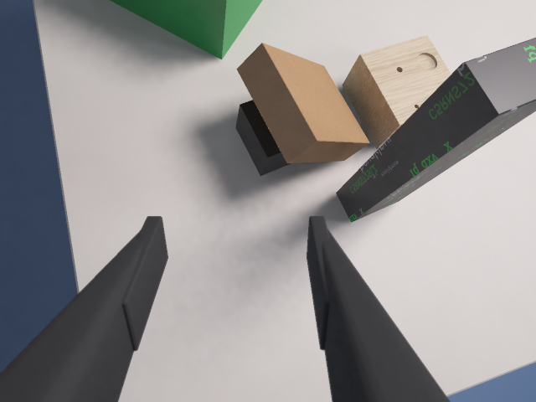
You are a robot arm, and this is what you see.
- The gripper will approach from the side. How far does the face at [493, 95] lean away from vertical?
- About 90°.
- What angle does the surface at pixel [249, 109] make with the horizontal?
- About 0°.
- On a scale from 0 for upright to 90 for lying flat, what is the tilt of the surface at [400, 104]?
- About 90°.
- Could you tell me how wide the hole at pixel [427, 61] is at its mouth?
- About 2 centimetres.
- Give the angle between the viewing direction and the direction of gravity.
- About 20°.
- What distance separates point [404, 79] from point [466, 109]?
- About 20 centimetres.
